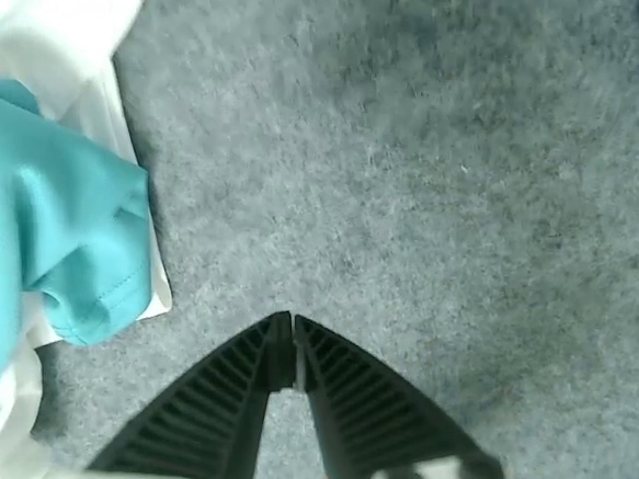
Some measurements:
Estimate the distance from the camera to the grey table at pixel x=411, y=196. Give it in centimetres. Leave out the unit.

21.7

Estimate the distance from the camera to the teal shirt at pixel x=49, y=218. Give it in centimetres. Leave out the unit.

17.4

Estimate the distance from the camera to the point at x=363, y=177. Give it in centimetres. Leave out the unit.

21.5

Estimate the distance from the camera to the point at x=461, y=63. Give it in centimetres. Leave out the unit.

20.2

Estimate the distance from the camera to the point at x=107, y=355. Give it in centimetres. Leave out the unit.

24.3

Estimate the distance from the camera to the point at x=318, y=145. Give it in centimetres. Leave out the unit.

21.2

